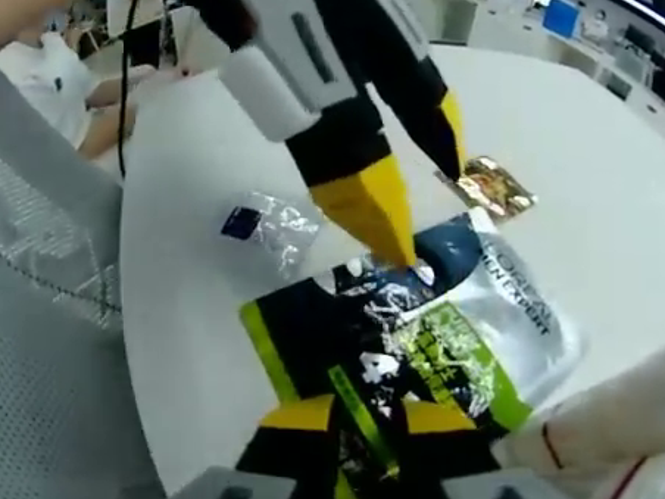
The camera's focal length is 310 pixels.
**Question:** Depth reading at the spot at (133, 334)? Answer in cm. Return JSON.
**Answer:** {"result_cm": 13.6}

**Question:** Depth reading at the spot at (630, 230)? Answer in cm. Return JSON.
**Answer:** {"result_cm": 18.9}

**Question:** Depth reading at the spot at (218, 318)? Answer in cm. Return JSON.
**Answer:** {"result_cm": 14.4}

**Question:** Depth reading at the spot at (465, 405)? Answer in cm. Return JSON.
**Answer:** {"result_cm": 11.4}

